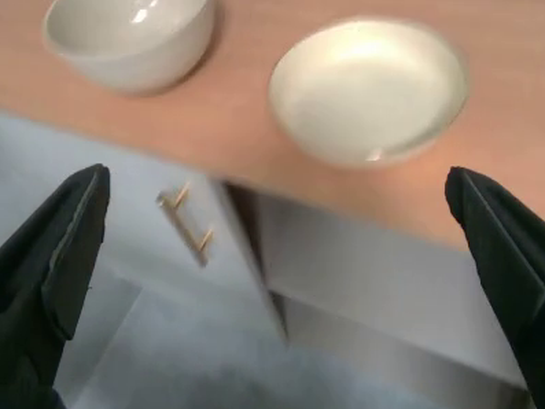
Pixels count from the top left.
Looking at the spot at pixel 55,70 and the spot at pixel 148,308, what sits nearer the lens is the spot at pixel 55,70.
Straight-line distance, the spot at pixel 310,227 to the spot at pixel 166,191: 30.5 cm.
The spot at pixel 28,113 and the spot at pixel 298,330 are 66.4 cm apart.
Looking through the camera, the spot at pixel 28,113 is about 39.8 cm away.
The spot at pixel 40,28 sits 48.4 cm from the camera.
